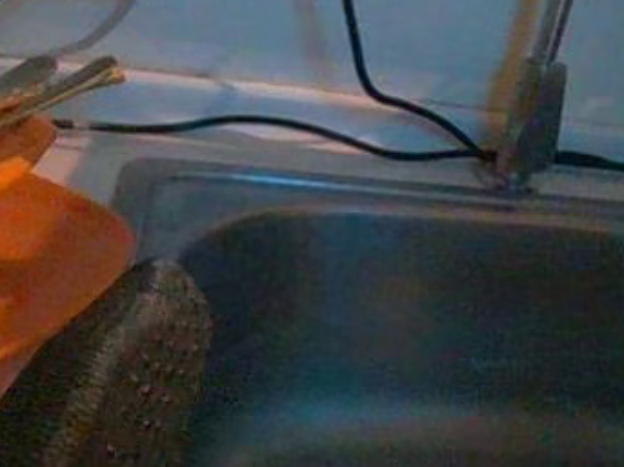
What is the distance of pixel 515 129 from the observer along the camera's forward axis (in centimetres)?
45.5

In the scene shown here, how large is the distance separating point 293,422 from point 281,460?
0.026 metres

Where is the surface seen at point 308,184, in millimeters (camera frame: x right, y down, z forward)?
(-2, -30, 454)

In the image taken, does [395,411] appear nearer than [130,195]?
No

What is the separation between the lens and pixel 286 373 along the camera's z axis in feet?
1.535

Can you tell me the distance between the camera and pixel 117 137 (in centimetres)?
47.6

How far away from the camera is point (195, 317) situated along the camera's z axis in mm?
97

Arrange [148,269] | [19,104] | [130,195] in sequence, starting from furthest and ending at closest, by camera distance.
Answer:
[130,195] → [19,104] → [148,269]

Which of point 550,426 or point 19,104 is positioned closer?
point 19,104

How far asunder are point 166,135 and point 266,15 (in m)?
0.101

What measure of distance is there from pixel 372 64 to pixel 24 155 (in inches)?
10.44

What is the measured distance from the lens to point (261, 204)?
0.429 m

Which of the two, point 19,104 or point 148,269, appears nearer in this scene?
point 148,269

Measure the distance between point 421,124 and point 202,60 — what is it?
0.152m

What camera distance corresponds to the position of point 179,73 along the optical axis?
0.493 metres

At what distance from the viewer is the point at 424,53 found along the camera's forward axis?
19.31 inches

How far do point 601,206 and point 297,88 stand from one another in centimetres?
22.3

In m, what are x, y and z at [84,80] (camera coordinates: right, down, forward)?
(-0.102, -0.069, 0.342)

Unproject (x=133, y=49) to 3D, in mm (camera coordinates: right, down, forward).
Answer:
(-112, -116, 478)

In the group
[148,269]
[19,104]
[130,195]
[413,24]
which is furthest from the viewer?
[413,24]

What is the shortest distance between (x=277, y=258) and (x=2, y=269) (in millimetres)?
160

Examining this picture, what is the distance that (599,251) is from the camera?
18.56 inches

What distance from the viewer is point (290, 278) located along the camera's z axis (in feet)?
1.453
